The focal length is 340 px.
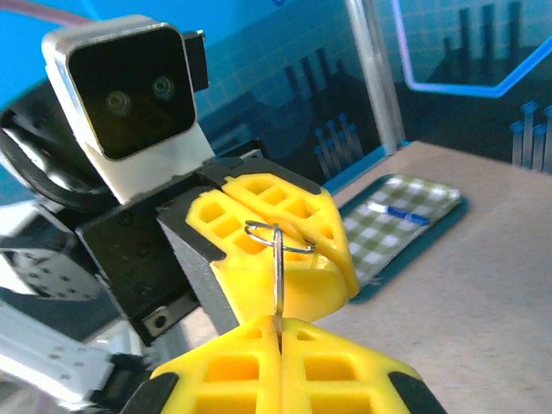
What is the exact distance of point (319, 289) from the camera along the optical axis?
0.326 ft

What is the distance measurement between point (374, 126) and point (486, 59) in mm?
328

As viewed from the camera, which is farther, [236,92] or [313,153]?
[313,153]

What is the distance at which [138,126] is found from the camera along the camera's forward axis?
5.00 inches

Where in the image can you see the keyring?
(260, 231)

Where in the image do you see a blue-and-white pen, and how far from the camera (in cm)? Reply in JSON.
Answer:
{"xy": [398, 213], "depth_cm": 65.1}

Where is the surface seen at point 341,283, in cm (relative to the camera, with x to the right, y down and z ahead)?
(1.9, 2.1, 9.9)

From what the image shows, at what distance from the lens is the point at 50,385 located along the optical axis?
0.39 meters

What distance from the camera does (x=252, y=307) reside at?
0.10 meters

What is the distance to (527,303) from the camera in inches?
17.57

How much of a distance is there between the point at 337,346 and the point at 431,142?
0.85 meters

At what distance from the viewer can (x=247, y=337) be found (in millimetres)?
80

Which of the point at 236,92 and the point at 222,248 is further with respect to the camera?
the point at 236,92

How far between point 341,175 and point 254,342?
2.772 ft

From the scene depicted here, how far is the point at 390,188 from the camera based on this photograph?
0.73 m

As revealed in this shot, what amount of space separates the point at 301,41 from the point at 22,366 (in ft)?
2.40

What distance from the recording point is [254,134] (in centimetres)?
75.7

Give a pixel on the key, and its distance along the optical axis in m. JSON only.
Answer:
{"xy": [278, 276], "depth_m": 0.093}

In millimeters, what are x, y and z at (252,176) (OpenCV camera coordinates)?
(-10, -14, 139)

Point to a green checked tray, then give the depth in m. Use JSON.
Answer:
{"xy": [414, 194], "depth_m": 0.691}

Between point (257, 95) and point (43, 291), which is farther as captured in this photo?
point (257, 95)
